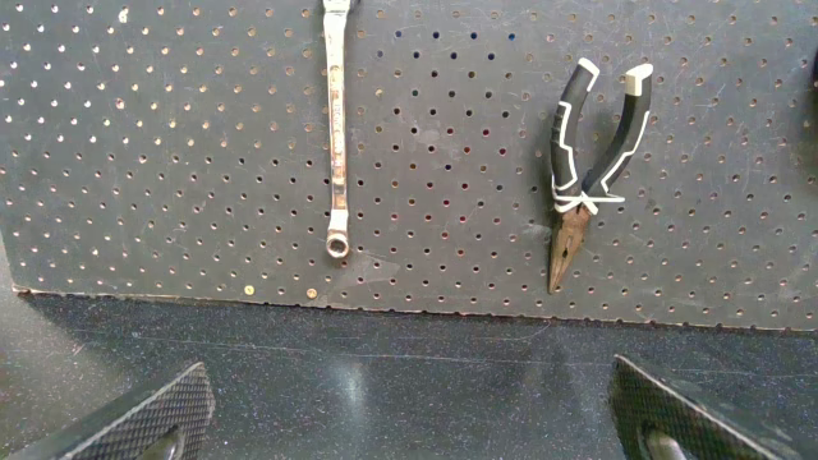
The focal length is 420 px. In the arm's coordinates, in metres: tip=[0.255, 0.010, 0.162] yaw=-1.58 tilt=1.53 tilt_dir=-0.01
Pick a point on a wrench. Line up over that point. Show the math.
Wrench: pixel (335, 128)
Where the gripper would land: below the picture
Error right in the picture ≈ -0.061 m
Error up in the picture ≈ 0.223 m
Picture right, in the arm's axes = (cos(yaw), sin(yaw)) = (cos(-1.58), sin(-1.58)) = (-0.009, -1.000)
Picture up, in the arm's axes = (-sin(yaw), cos(yaw)) = (1.000, -0.009)
Move = error right · picture right + error up · picture up = -0.061 · (-0.009, -1.000) + 0.223 · (1.000, -0.009) = (0.224, 0.059) m
New position = tip + move = (0.255, 0.010) + (0.224, 0.059) = (0.479, 0.069) m
Distance to move = √(0.224² + 0.059²) = 0.232 m
Lined up before the move (within 0.02 m)? 0.232 ≥ 0.02, so no
